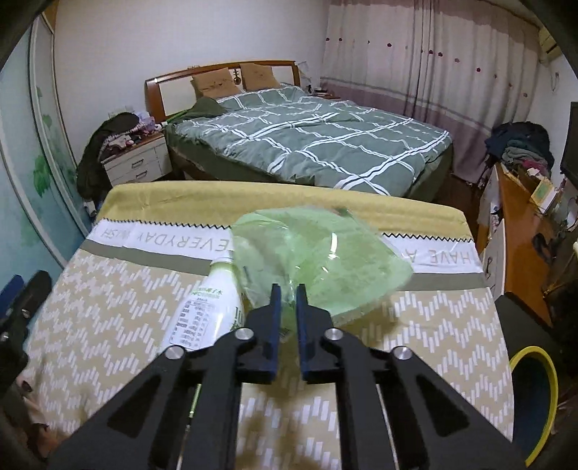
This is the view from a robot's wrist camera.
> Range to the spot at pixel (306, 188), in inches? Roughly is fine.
Roughly 12 in.
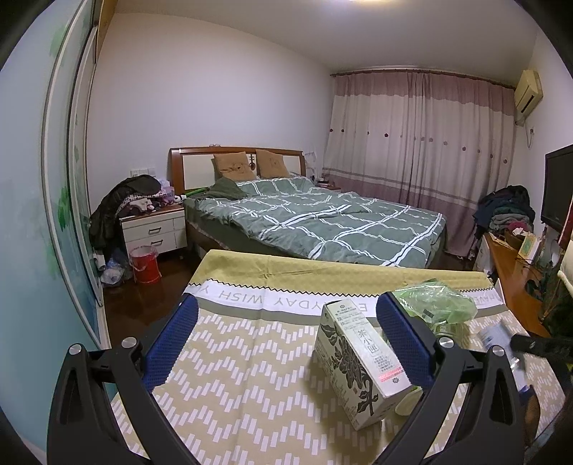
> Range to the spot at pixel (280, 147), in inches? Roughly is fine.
Roughly 112 in.
